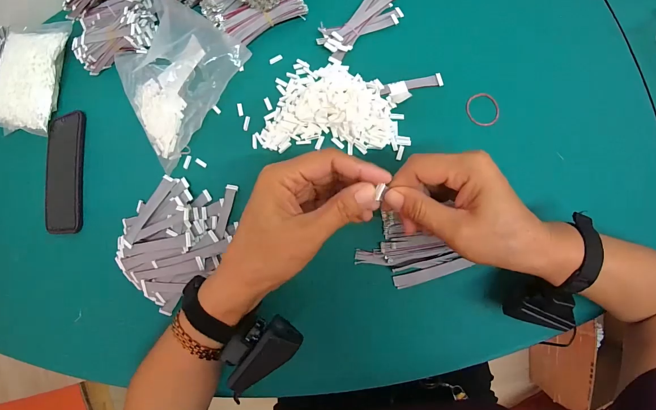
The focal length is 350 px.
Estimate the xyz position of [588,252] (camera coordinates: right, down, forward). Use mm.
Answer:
(194, 43, 206)

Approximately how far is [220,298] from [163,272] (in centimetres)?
11.8

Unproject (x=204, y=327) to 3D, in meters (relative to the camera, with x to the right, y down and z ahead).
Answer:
(-0.092, 0.095, 0.242)

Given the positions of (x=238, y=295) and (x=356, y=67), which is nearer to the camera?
(x=238, y=295)

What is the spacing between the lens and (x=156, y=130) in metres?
0.333

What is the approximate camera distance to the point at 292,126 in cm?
32.3

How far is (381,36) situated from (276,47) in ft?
0.370

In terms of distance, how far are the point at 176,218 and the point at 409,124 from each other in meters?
0.240

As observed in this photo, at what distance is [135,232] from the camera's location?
0.313m

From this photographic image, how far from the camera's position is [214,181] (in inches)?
13.24

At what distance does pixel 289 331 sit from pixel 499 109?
0.276m

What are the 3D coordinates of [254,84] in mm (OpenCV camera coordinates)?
(-77, -124, 340)

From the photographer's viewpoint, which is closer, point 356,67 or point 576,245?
point 576,245

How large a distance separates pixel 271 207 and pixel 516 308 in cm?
20.5

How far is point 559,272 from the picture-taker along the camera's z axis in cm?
21.4

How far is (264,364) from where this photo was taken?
23.7 centimetres

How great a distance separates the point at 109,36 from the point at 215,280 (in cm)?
32.8

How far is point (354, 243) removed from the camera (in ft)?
1.020

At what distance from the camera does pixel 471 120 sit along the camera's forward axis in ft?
1.010

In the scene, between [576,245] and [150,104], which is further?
[150,104]

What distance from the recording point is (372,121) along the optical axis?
31.2 cm
